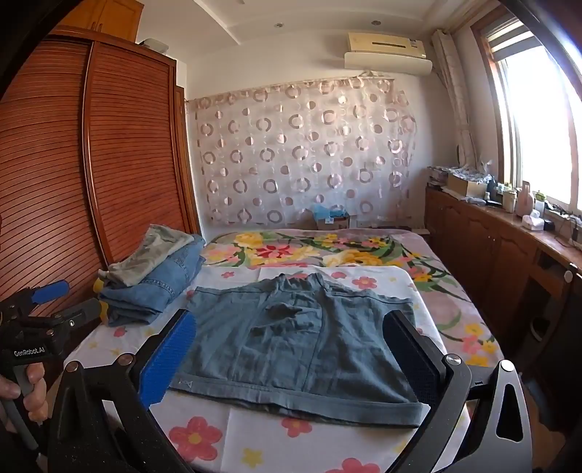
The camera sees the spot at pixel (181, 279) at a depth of 42.6 cm.
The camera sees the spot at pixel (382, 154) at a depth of 182.9 cm.
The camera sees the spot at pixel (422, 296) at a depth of 70.4 cm.
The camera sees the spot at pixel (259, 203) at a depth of 221.8 cm.
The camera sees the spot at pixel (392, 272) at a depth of 47.1 cm.
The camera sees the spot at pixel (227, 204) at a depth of 229.6 cm.
